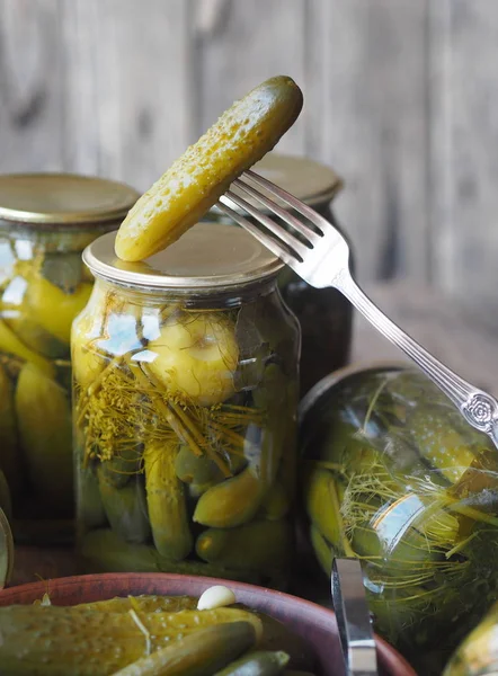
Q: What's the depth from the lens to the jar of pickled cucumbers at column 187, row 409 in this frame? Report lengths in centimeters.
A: 65 centimeters
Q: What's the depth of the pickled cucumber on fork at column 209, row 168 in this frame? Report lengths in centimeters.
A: 65 centimeters
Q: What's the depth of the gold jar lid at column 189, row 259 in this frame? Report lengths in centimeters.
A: 67 centimeters
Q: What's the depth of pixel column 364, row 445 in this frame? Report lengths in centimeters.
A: 68 centimeters
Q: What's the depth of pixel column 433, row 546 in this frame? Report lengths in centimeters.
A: 63 centimeters
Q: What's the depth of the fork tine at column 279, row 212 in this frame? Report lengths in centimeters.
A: 68 centimeters
